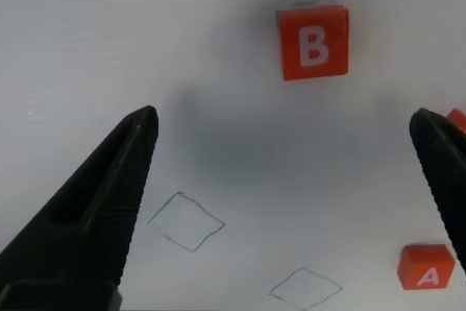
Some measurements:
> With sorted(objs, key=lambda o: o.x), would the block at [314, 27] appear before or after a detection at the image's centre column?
After.
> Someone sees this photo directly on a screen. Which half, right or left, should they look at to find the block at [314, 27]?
Right.
